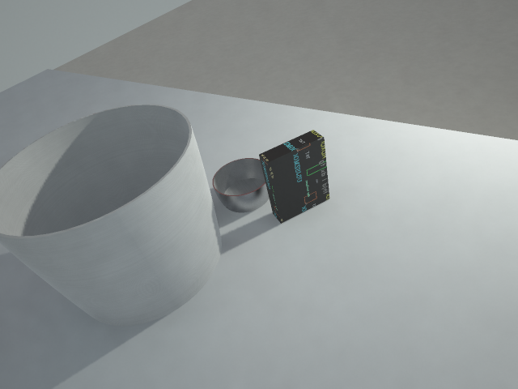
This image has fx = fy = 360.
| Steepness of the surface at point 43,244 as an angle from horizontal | 88 deg |
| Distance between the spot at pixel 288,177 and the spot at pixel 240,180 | 0.152 m |
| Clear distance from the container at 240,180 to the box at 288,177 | 0.020 m |
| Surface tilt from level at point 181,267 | 85 deg |
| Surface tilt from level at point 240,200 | 87 deg |
